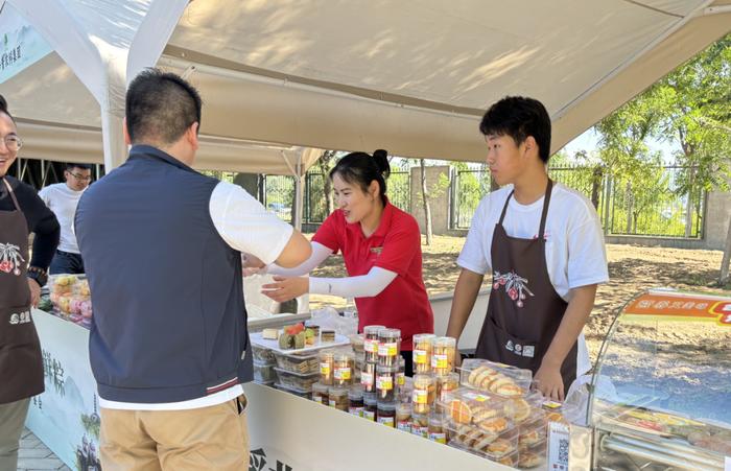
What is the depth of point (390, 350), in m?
1.69
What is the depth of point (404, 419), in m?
1.58
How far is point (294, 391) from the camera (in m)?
1.92
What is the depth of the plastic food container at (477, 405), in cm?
142.4
